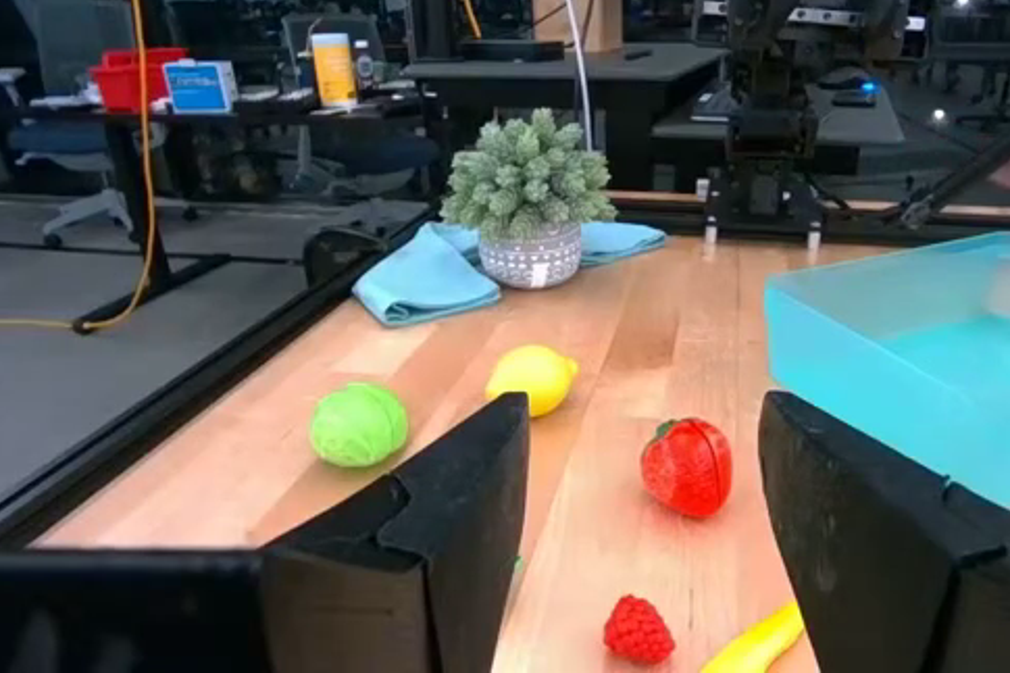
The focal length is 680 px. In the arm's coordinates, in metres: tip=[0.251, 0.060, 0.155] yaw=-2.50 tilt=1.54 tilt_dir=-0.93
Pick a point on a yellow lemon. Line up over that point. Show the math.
Yellow lemon: at (532, 371)
Where the gripper would land: below the picture
Offset right in the picture: about -0.045 m
Offset up in the picture: about 0.264 m
Picture right, in the arm's axes = (cos(yaw), sin(yaw)) = (cos(-2.50), sin(-2.50)) = (-0.801, -0.598)
Picture up, in the arm's axes = (-sin(yaw), cos(yaw)) = (0.598, -0.801)
Move = offset right * picture right + offset up * picture up = -0.045 * (-0.801, -0.598) + 0.264 * (0.598, -0.801) = (0.194, -0.185) m
Goal = tip + move = (0.251, 0.060) + (0.194, -0.185) = (0.445, -0.125) m
Length of the move = sqrt(0.194^2 + (-0.185)^2) = 0.268 m
Already lined up (within 0.02 m)? 0.268 >= 0.02, so no
